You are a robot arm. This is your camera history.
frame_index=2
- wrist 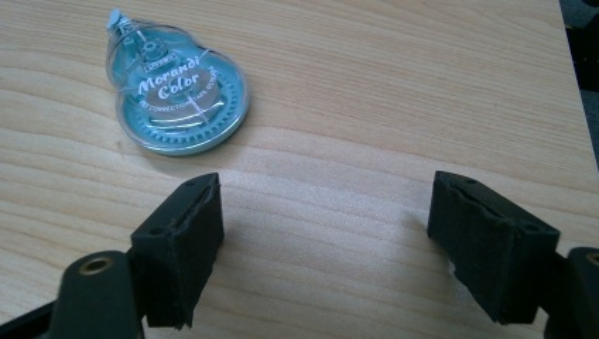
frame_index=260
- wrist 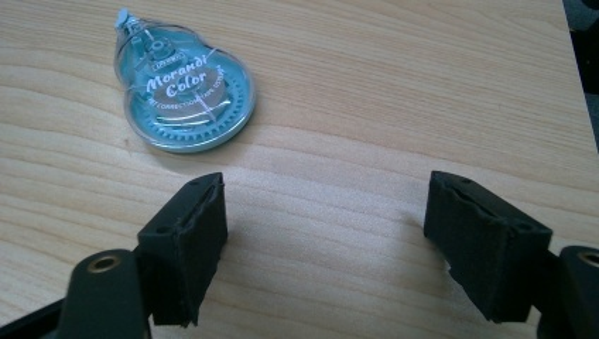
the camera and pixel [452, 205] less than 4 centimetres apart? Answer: no
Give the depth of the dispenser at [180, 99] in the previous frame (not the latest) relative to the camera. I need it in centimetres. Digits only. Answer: 11.8
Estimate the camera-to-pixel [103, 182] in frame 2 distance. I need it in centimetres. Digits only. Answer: 11.8
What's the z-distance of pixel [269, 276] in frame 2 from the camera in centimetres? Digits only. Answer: 10.2
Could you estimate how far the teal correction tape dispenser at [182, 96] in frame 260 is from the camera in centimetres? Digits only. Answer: 11.9
